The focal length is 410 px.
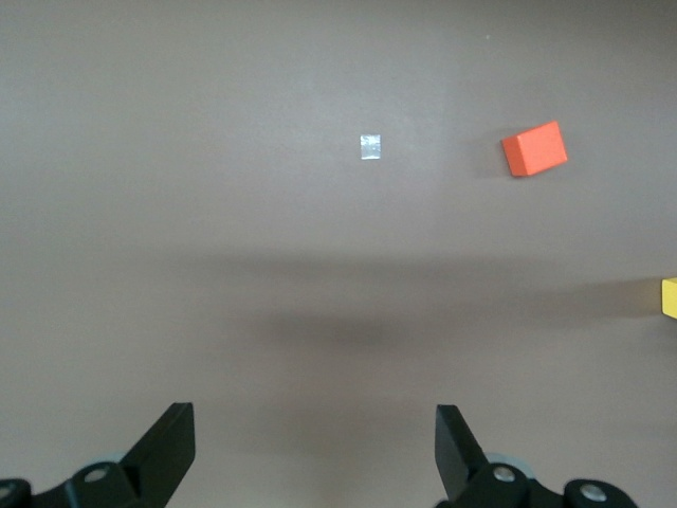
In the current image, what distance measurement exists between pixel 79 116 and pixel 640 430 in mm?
883

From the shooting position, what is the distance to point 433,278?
55.3cm

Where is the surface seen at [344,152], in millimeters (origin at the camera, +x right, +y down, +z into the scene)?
(3, -135, 523)

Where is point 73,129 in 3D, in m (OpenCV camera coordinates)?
(-0.342, -0.164, 0.517)

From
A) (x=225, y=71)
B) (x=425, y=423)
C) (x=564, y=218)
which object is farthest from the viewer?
(x=425, y=423)

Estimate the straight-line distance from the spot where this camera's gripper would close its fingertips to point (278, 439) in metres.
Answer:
0.483

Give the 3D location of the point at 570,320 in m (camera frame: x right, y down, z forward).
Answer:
(0.316, 0.085, 0.563)

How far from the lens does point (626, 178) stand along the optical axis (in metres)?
0.528

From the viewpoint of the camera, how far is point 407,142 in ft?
1.707

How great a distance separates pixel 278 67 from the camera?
1.653 ft

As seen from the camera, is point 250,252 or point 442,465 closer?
point 442,465

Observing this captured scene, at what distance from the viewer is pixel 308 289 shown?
1.822 feet

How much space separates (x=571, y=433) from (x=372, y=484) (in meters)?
0.301

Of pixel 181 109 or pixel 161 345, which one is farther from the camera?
pixel 161 345

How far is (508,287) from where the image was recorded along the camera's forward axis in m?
0.555

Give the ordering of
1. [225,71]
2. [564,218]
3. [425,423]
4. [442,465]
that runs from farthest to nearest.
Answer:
[425,423] → [564,218] → [225,71] → [442,465]

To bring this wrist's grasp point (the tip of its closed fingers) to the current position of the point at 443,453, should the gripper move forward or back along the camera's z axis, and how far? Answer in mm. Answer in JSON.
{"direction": "back", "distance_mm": 23}

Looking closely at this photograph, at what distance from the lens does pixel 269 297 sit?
1.828ft

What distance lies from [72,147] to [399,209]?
42.8 centimetres

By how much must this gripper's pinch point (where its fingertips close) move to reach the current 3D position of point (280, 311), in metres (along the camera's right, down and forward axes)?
(-0.073, 0.010, 0.397)

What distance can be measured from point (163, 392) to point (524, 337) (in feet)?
1.690

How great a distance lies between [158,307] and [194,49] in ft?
1.106

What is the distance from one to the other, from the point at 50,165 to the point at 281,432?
1.565 ft

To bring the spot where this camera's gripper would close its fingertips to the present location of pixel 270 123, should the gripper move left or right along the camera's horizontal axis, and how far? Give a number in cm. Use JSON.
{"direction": "left", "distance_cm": 8.0}

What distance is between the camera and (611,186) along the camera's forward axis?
530 mm

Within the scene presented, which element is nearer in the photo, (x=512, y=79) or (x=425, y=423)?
(x=512, y=79)

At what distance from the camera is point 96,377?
0.578 metres
